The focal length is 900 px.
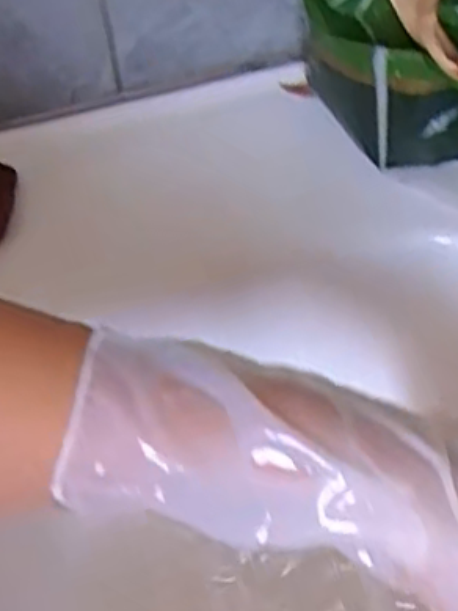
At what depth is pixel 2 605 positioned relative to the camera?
433mm

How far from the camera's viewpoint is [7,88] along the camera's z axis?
43.0 centimetres

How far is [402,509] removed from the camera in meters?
0.268

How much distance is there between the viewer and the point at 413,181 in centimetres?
42.5

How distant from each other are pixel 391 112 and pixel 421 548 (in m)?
0.195

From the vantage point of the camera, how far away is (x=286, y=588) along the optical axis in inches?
17.63

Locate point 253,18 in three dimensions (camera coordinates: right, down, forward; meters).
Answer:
(0.012, -0.143, 0.437)

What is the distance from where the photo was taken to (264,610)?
1.463 ft

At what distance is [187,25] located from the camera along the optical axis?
1.421ft

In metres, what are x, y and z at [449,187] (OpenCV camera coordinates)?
(0.105, -0.056, 0.420)

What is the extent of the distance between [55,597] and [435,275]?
231 millimetres

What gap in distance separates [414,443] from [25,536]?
225 mm

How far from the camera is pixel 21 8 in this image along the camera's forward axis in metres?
0.400

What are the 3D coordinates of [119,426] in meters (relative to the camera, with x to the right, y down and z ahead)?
(-0.031, 0.034, 0.262)

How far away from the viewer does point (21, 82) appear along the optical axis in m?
0.430

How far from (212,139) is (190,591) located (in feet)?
0.735
